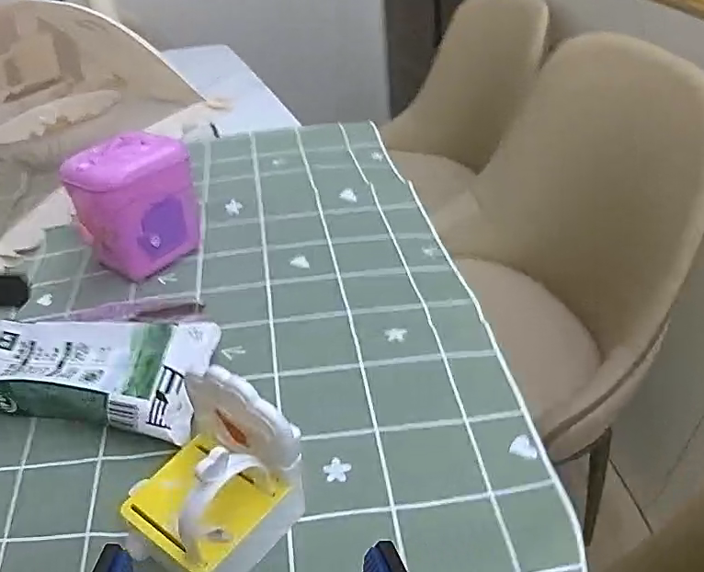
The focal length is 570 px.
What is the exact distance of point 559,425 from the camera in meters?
0.688

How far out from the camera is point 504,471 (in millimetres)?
269

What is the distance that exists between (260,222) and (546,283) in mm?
653

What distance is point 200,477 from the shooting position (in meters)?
0.186

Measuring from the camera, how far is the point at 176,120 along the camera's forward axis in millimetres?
669

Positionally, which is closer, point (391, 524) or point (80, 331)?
point (391, 524)

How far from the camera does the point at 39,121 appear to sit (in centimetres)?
64.4

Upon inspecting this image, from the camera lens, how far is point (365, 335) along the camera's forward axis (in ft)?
1.154

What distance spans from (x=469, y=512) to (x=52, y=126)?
67.3 centimetres

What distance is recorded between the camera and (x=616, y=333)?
0.770m

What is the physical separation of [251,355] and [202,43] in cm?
186.7

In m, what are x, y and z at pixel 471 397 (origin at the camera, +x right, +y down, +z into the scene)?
(0.068, 0.060, 0.310)

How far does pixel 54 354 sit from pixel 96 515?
0.109 meters

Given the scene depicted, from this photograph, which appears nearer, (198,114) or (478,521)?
(478,521)

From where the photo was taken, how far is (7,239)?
459 millimetres

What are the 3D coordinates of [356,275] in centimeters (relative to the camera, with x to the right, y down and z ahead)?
(0.3, -0.8, 40.5)

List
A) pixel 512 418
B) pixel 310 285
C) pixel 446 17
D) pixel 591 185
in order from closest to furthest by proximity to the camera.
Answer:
pixel 512 418 < pixel 310 285 < pixel 591 185 < pixel 446 17

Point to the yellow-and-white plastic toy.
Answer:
(215, 507)
